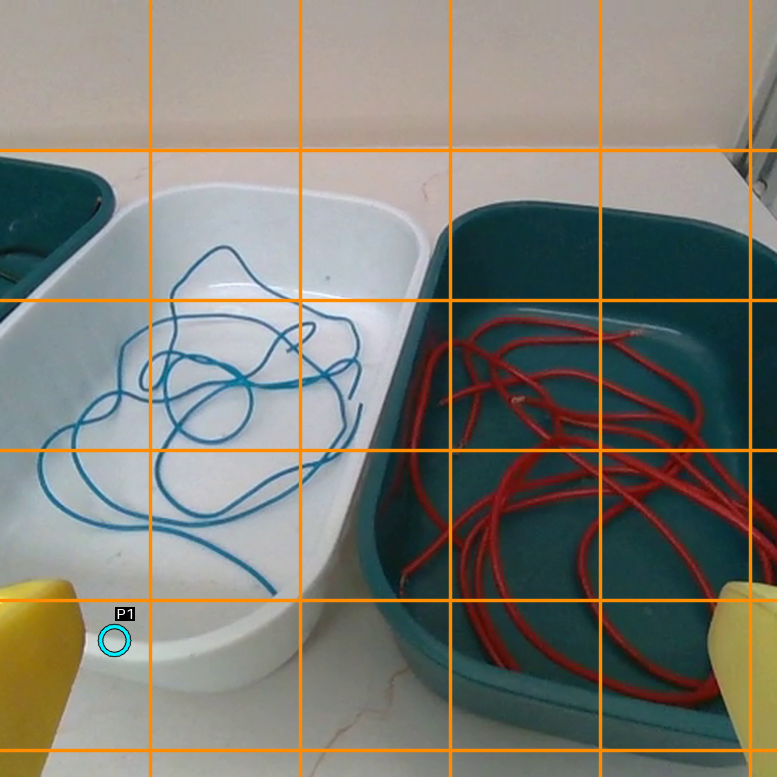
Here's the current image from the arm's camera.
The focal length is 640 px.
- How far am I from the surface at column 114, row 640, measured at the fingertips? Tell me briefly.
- Looks like 0.112 m.
